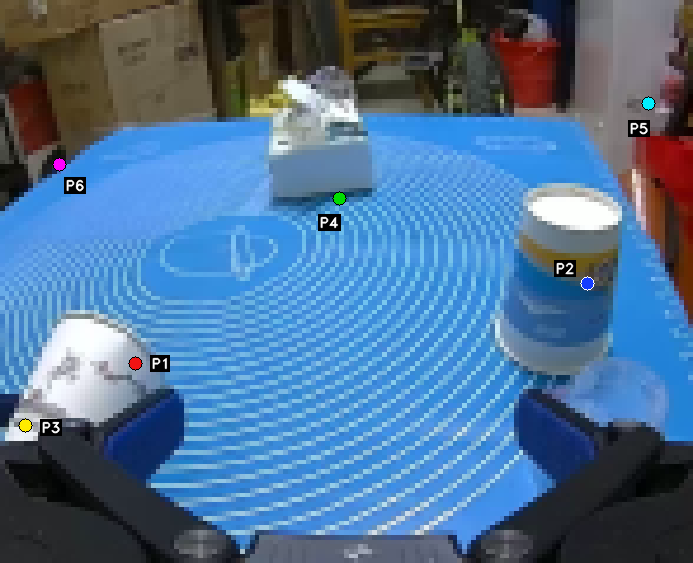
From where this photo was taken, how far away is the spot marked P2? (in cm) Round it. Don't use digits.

Twenty-two centimetres

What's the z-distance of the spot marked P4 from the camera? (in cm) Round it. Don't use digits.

Forty-four centimetres

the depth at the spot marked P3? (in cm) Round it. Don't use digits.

Eighteen centimetres

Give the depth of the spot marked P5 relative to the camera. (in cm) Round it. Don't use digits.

One hundred twenty-one centimetres

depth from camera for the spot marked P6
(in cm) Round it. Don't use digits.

One hundred nineteen centimetres

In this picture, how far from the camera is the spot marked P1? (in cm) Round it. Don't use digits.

Twenty-two centimetres

